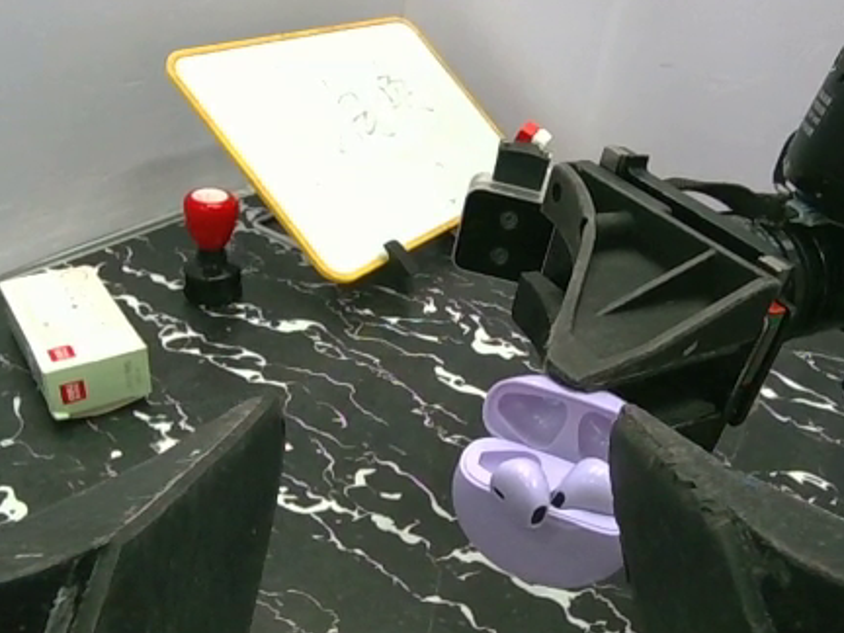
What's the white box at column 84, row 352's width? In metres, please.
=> About 0.058 meters.
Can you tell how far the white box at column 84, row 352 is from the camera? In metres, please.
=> About 0.419 meters.
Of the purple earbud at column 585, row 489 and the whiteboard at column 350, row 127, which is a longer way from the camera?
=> The whiteboard.
